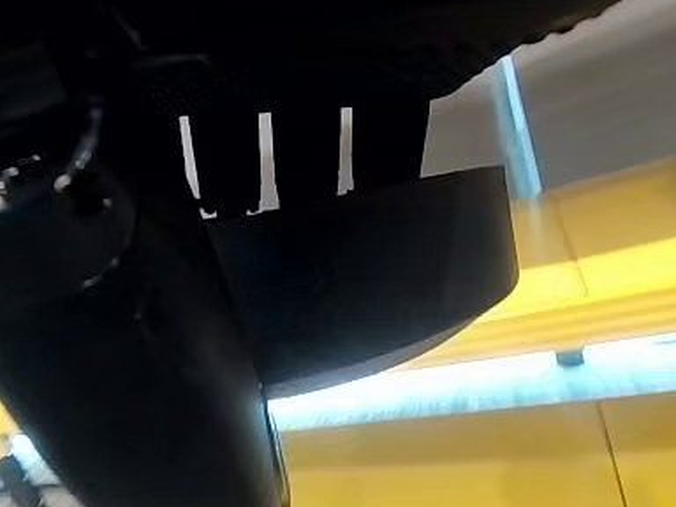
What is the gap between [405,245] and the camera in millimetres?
91

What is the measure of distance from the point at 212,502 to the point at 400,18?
2.43 inches

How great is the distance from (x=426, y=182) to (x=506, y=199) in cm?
2.3

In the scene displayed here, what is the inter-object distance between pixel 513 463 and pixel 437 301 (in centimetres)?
72.9

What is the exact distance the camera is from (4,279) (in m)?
0.048

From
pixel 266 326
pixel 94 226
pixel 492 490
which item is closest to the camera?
pixel 94 226

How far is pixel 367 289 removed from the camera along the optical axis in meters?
0.087

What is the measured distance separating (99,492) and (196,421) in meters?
0.016

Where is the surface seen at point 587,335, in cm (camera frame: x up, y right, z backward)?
(-5.5, 16.2, -37.9)

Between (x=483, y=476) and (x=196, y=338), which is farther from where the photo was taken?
(x=483, y=476)

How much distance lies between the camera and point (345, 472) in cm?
82.0

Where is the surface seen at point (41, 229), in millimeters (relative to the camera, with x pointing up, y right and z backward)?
(2, -29, -48)

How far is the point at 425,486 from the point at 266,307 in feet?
2.422

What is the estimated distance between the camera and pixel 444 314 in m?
0.092

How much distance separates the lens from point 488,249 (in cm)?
10.1

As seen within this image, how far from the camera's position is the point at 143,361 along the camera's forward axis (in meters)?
0.055

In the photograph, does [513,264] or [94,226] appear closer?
[94,226]

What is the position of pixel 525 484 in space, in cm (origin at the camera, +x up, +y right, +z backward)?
(-29.2, 23.2, -68.9)

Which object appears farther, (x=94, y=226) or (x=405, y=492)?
(x=405, y=492)

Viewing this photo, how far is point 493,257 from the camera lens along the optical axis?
0.102 meters

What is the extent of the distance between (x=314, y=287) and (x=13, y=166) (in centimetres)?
4.7

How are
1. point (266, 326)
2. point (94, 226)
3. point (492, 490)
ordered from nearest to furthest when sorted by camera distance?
point (94, 226) < point (266, 326) < point (492, 490)

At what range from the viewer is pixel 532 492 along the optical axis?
67.4 cm
